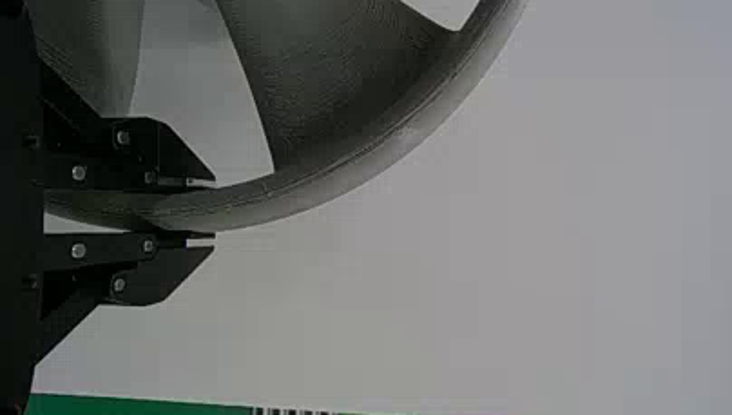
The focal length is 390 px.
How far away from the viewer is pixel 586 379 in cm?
28.4

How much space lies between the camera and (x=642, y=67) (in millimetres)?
278

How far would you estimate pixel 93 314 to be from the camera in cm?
28.2

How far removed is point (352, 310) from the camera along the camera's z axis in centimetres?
28.2

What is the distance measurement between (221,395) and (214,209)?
0.21 metres

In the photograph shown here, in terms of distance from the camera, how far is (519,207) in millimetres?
280

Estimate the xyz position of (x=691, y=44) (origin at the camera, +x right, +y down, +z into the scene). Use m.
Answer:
(0.235, -0.118, 0.277)

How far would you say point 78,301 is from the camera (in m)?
0.10

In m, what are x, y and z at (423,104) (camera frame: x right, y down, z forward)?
(0.018, -0.033, 0.124)

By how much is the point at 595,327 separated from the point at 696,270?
0.09 meters

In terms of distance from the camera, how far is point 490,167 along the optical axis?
28.0 cm

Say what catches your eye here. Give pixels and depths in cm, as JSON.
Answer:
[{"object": "wheel", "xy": [348, 169], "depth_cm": 12.6}]

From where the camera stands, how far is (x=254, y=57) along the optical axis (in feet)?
0.49

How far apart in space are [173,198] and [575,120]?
268 mm

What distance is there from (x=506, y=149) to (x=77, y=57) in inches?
9.77
